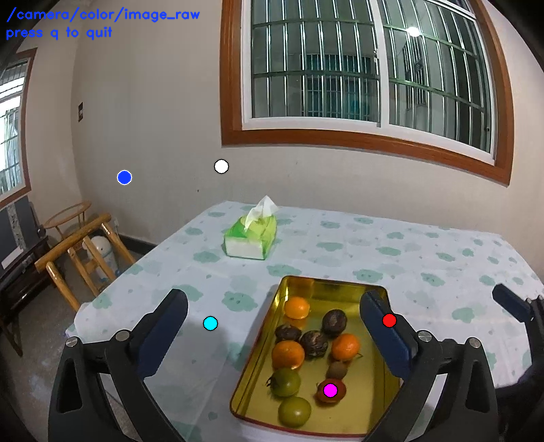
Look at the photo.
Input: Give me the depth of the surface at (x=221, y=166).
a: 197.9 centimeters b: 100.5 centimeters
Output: b
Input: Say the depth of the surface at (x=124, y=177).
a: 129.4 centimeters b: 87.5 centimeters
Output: a
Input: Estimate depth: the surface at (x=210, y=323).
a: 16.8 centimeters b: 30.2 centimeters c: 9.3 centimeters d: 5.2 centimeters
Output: b
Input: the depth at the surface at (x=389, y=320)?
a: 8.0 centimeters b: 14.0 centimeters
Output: a
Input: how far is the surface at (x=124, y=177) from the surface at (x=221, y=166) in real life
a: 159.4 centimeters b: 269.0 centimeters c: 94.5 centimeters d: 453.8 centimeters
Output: c
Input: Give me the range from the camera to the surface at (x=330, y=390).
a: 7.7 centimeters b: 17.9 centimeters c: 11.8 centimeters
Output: b
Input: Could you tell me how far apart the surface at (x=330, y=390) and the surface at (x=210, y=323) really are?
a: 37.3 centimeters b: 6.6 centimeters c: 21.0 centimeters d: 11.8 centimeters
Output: c
